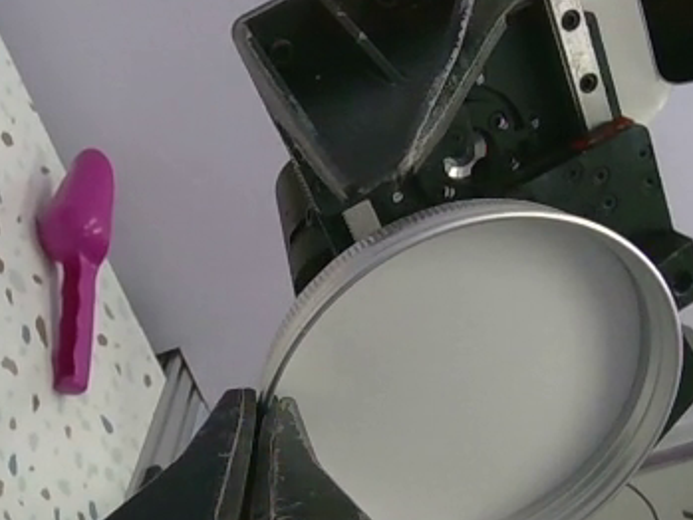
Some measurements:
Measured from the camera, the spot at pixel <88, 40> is 752 mm away.
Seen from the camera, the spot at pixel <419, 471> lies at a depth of 164 mm.
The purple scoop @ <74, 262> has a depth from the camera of 636 mm.
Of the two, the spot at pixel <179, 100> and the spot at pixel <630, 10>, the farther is the spot at pixel <179, 100>.
